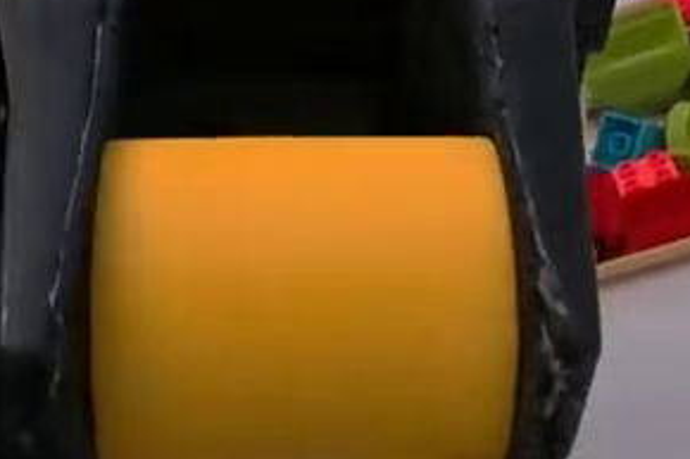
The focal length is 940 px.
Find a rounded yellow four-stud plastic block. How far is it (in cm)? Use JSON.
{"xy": [305, 343], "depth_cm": 6.9}
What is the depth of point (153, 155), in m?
0.074
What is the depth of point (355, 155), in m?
0.074
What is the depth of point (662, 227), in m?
0.460
